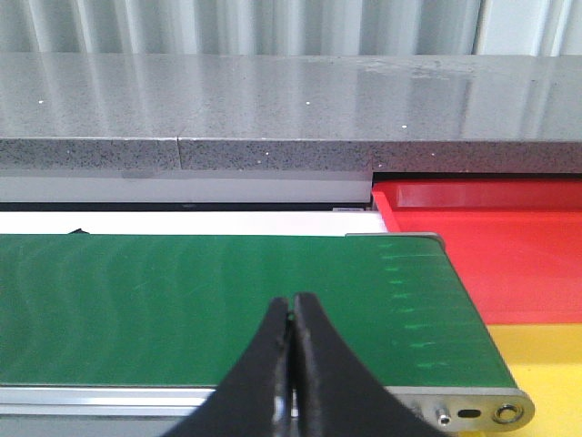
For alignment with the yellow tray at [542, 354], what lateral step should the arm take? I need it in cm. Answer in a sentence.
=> For the fingers to line up with the yellow tray at [542, 354], the hand should shift 18.2 centimetres right.
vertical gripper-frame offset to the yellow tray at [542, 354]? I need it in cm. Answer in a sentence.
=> Aligning the fingers with the yellow tray at [542, 354], as seen in the wrist camera, takes a vertical move of 14.5 centimetres down.
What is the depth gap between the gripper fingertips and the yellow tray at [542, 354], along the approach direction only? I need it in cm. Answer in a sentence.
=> Projected onto the approach axis, the distance from the fingertips to the yellow tray at [542, 354] comes to 17.5 centimetres.
